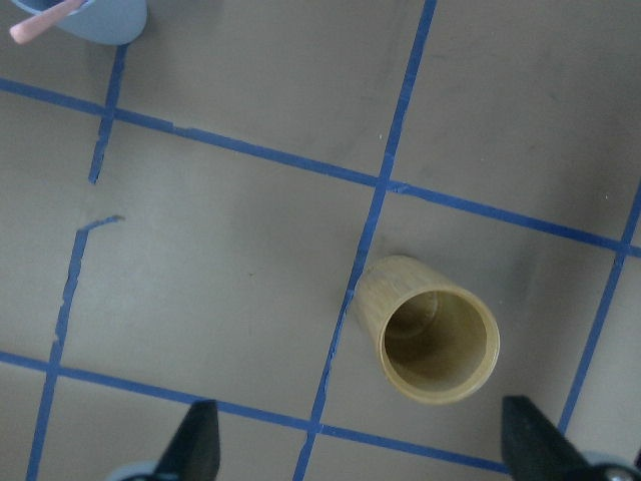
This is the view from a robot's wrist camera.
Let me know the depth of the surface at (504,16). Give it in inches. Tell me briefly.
Around 15.9 inches.
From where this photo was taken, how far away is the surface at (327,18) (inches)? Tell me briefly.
About 15.6 inches.
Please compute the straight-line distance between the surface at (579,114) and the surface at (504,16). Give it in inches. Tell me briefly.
About 4.3 inches, straight-line.
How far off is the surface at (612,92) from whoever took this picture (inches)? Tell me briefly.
The surface at (612,92) sits about 16.4 inches away.
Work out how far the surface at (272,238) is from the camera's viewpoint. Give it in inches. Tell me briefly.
The camera is 16.4 inches from the surface at (272,238).
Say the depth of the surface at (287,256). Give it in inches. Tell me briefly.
About 16.5 inches.
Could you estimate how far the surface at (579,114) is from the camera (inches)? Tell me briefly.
I'd estimate 16.4 inches.
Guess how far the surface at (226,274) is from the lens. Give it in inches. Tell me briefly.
About 16.5 inches.
